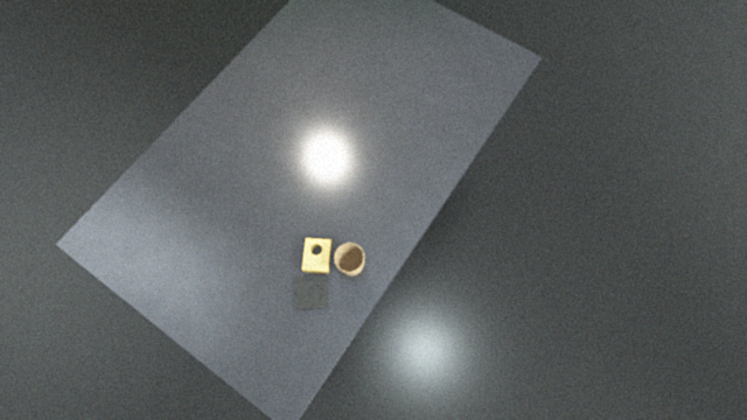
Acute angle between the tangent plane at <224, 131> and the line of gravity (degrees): 90
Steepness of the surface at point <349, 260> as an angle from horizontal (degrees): 1
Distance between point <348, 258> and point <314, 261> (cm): 9.6
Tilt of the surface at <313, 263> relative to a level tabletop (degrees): 2
